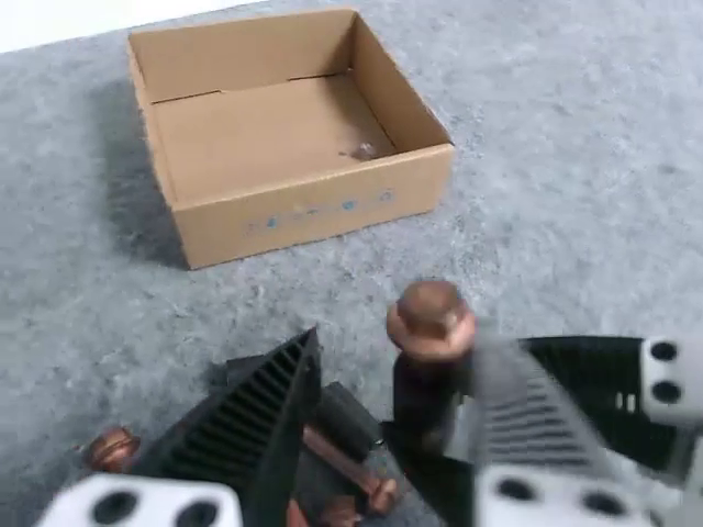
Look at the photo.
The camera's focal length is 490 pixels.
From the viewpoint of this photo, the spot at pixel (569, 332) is 0.275m away.
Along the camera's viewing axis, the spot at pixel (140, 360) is 0.240m out.
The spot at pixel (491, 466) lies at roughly 0.085m from the camera.
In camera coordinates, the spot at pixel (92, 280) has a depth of 0.263m.
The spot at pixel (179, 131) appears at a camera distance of 0.334m.
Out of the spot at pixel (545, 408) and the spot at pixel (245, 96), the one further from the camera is the spot at pixel (245, 96).
